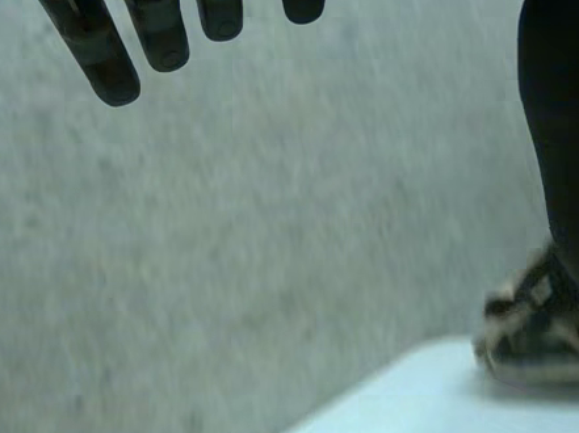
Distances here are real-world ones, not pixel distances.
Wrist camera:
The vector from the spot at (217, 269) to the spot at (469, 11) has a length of 922 millimeters.
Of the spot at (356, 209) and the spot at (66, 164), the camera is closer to the spot at (66, 164).
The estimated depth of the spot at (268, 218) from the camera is 749 millimeters.
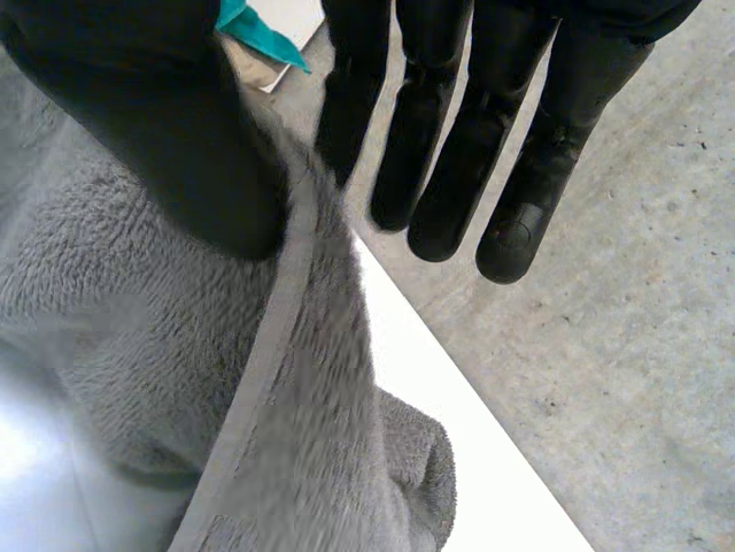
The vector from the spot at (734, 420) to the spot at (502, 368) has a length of 264 millimeters.
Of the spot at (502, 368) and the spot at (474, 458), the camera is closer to the spot at (474, 458).
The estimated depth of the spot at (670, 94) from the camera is 567 millimeters.
